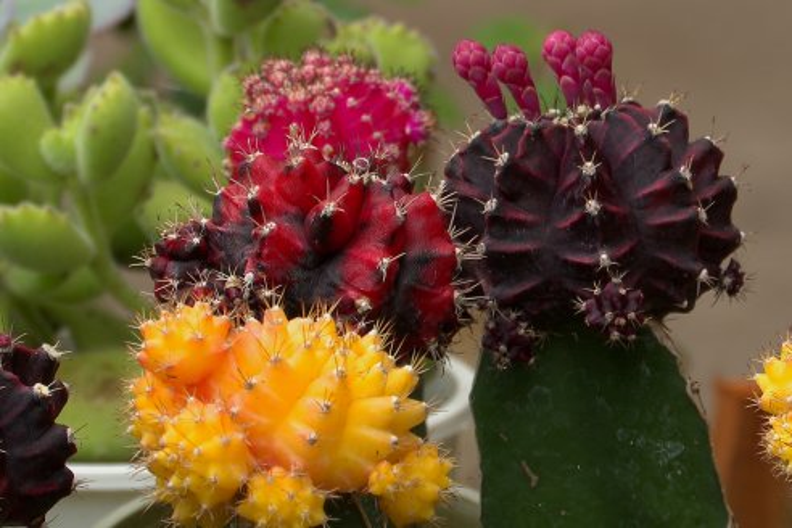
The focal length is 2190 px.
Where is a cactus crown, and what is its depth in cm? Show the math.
Position in the image: (586, 198)
Opposite edges: (464, 41), (670, 311)
Apparent size = √((670 - 464)² + (311 - 41)²) = 340 px
Actual size ≈ 5.2 cm
Depth = focal length × actual size / apparent size = 2190 × 5.2 / 340 = 33.5 cm
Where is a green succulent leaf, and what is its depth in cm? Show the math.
Position in the image: (127, 176)
Opposite edges: (107, 231), (150, 110)
Apparent size = √((150 - 107)² + (231 - 110)²) = 128 px
Actual size ≈ 2.9 cm
Depth = focal length × actual size / apparent size = 2190 × 2.9 / 128 = 49.6 cm
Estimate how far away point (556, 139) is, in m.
0.337
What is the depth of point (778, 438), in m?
0.328
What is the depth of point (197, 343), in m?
0.314
